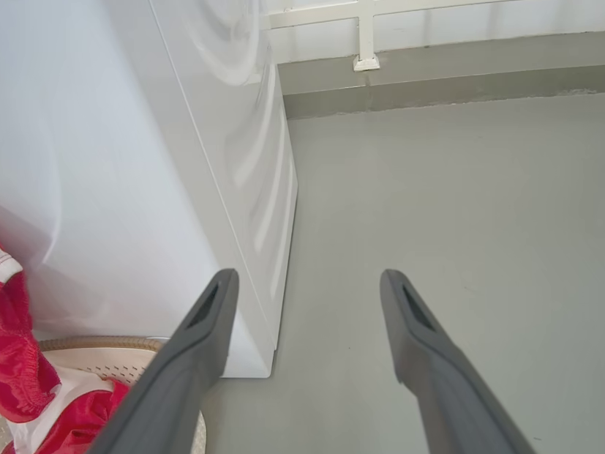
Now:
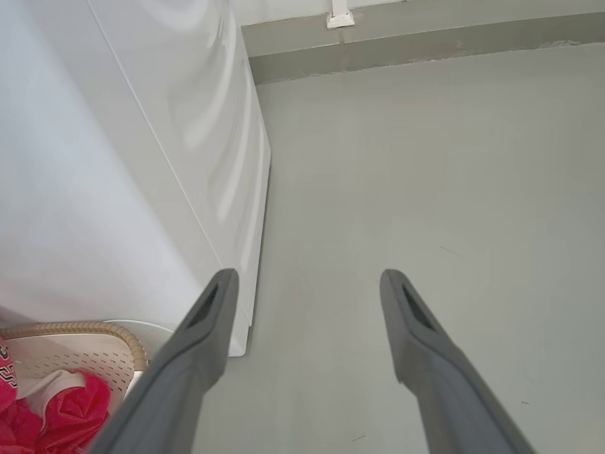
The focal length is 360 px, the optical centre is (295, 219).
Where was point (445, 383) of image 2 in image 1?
on the gripper
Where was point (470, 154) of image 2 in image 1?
[488, 195]
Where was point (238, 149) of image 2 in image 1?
[273, 184]
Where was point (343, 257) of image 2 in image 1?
[365, 288]
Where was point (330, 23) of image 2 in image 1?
[357, 66]
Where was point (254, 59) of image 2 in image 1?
[287, 97]
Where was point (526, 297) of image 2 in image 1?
[541, 337]
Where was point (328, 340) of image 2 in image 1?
[349, 368]
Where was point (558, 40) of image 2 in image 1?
[576, 88]
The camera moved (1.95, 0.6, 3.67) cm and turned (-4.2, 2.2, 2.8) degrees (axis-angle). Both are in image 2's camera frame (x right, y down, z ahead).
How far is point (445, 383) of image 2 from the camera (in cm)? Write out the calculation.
Same point in image 1: it moves with the camera, so can't triangulate
Estimated depth ≈ 6.4 cm
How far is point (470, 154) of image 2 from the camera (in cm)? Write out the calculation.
Same point in image 1: (488, 195)
Lens distortion: small
Without the rotation = (488, 195) rotated by (4.2, -2.2, -2.8) degrees = (470, 160)
Shift in y = 160 - 154 = 6 px, too small to triangulate
Estimated depth ≈ 63.9 cm
